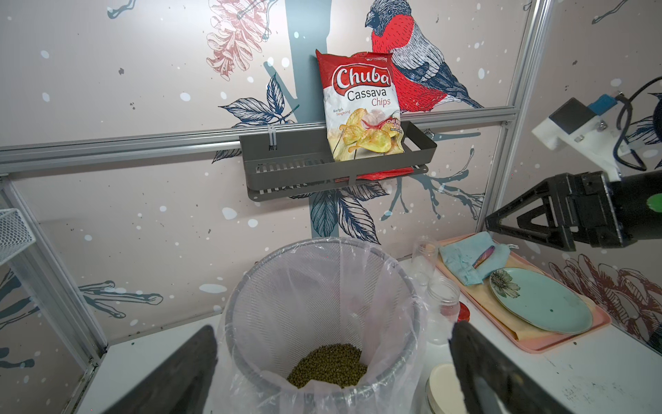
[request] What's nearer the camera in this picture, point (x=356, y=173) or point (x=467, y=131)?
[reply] point (x=356, y=173)
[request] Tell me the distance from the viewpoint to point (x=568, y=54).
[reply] 23.2 inches
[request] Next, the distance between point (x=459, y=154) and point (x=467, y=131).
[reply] 2.7 inches
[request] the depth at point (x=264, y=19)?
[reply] 18.2 inches
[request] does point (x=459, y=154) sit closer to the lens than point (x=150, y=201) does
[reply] no
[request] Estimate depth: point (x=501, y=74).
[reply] 26.7 inches
